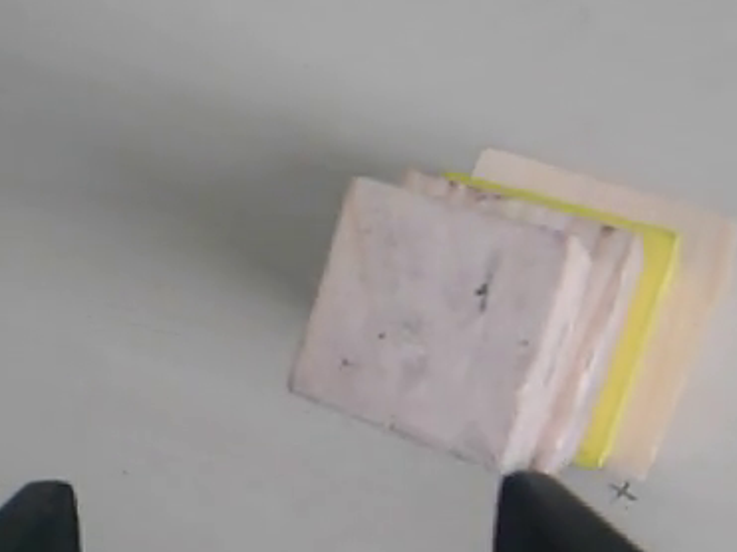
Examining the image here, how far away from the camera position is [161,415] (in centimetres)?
43.1

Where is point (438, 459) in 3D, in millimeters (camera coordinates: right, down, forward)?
(27, 73, 394)

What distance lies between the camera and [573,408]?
19.6 centimetres

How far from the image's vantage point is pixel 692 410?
0.368m

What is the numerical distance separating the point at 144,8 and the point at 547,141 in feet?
0.647

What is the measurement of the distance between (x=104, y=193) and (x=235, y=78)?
3.24 inches

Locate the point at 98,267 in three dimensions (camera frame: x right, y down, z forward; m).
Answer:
(-0.125, -0.004, 0.446)

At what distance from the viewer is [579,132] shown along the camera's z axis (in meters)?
0.387

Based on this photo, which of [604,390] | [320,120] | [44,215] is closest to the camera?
[604,390]

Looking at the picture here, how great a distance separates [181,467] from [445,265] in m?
0.264

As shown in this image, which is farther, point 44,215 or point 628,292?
point 44,215

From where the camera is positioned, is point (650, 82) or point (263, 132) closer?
point (650, 82)

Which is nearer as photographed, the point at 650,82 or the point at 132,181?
the point at 650,82

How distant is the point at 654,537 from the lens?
0.368 m

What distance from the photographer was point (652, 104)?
38.0 centimetres

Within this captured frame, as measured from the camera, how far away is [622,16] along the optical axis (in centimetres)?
38.5

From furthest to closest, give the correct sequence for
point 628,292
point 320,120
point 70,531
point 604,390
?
point 320,120 → point 604,390 → point 628,292 → point 70,531

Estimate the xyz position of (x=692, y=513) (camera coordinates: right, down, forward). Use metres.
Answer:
(0.115, 0.085, 0.365)

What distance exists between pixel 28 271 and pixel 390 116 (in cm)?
19.0

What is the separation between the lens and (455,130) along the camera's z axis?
40.1 cm

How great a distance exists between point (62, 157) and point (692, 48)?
0.277 meters

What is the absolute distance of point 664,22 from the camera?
380mm

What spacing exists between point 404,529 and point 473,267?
225 mm
